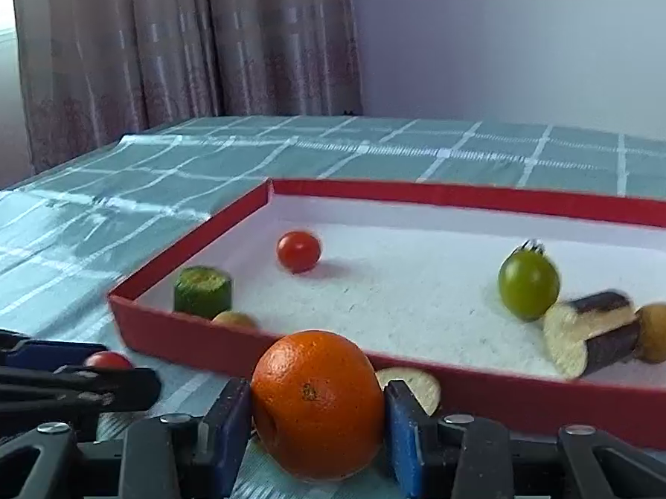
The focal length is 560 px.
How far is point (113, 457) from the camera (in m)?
0.084
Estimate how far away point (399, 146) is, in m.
0.588
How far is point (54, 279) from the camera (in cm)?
37.9
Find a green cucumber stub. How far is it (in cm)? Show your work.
Pixel: (204, 288)
Edge pixels: (175, 285), (231, 298)
Apparent size = sqrt((231 - 175)^2 + (298 - 285)^2) = 57 px
Actual size ≈ 3.1 cm
Depth = focal length * actual size / apparent size = 560 * 3.1 / 57 = 30.5 cm
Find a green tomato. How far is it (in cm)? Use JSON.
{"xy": [530, 282], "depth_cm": 26.3}
